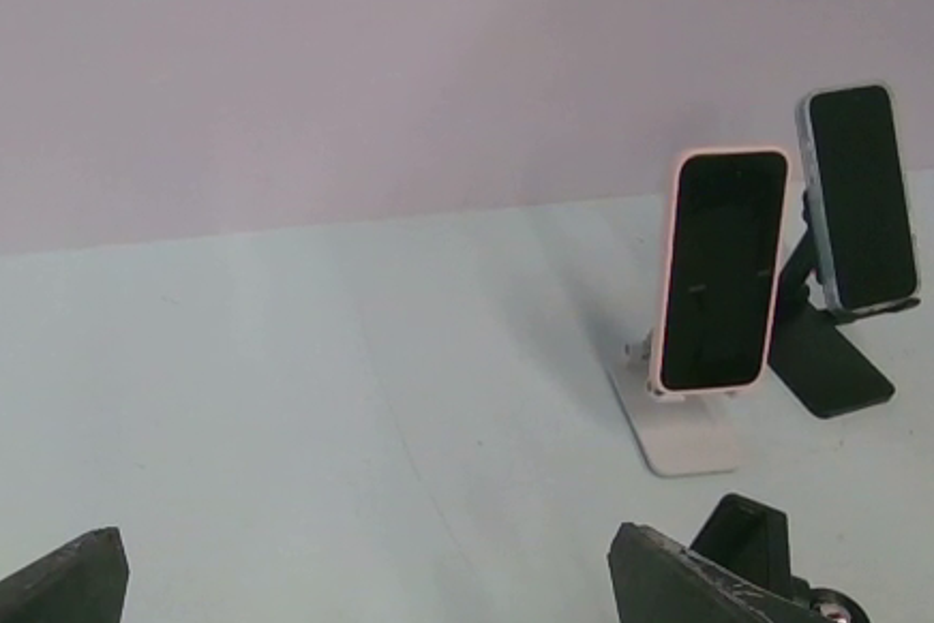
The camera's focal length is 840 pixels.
Horizontal direction for moving the phone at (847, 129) to the white stand at (684, 435)? (left/right)
=> left
what's the camera-frame offset from the white stand at (684, 435) to the black angular stand at (812, 356) (left/right, up/down, forward/back)? Report lengths in metres.
=> right 0.117, then up 0.060, then forward 0.054
Considering only the image's vertical axis, to reach the phone, which way does the white stand at (684, 435) need to move?
=> up
